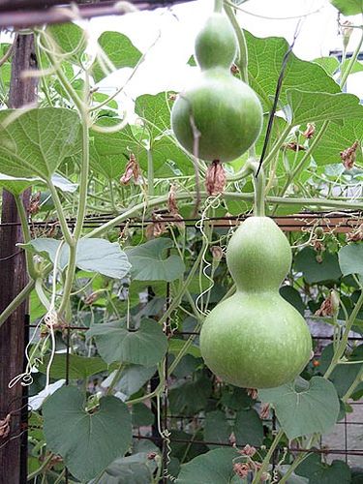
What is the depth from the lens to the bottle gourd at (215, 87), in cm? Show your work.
Edges: (229, 20), (185, 150)
Real span parallel to the image plane ≈ 9.5 cm
Span in the image = √((229 - 185)² + (150 - 20)²) = 137 px
Focal length ≈ 580 px
Distance from the camera = focal length · real span / span in the image = 580 · 9.5 / 137 = 40.2 cm
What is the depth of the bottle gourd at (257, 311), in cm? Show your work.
Edges: (245, 219), (283, 384)
Real span parallel to the image plane ≈ 14.7 cm
Span in the image = √((283 - 245)² + (384 - 219)²) = 169 px
Distance from the camera = focal length · real span / span in the image = 580 · 14.7 / 169 = 50.4 cm
